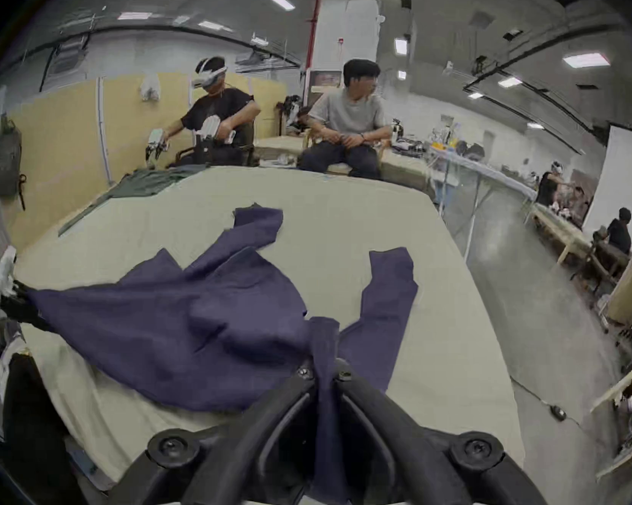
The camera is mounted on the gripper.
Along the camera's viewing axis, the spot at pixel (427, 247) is 20.2 inches out.
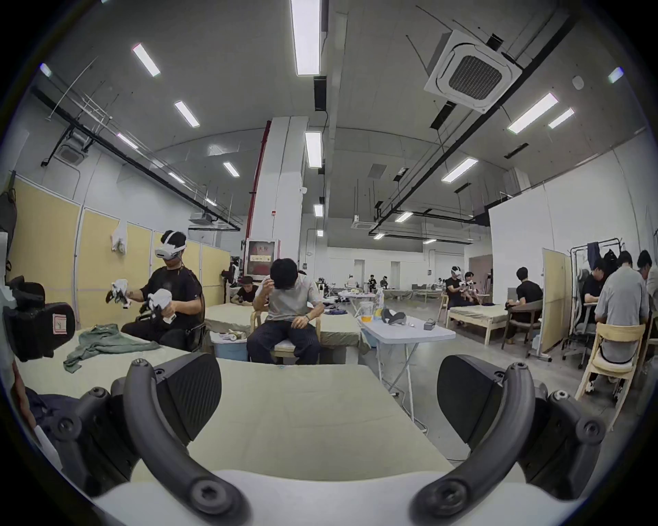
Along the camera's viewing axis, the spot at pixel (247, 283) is 121.5 inches out.
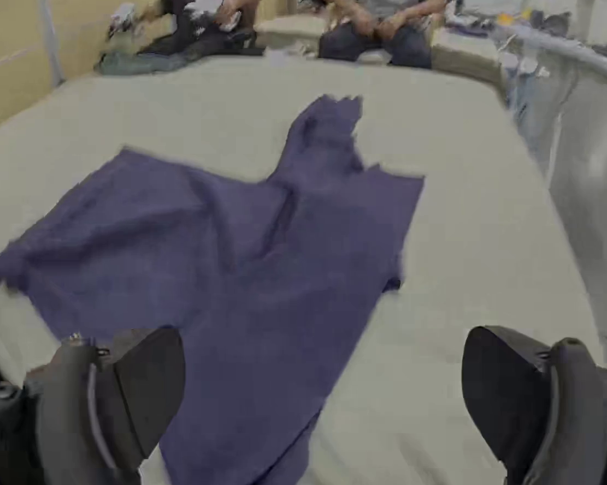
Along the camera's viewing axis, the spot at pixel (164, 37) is 54.5 inches out.
